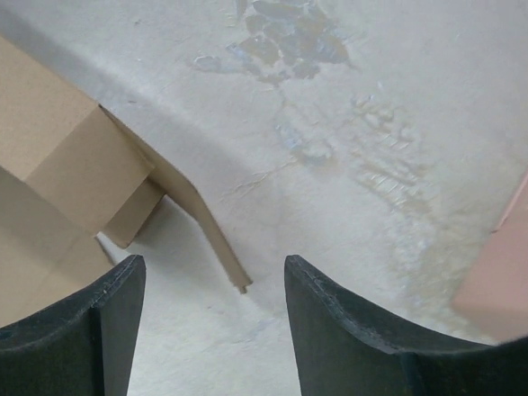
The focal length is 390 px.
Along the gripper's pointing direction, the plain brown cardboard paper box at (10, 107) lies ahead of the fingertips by 6.2 cm.
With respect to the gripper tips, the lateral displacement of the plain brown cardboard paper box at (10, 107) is 8.8 cm to the left.
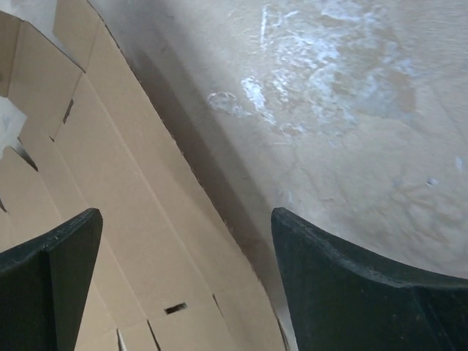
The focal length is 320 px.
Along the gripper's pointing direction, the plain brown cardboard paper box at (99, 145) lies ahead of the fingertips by 9.2 cm.
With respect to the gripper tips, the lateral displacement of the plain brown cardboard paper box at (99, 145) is 6.7 cm to the left.
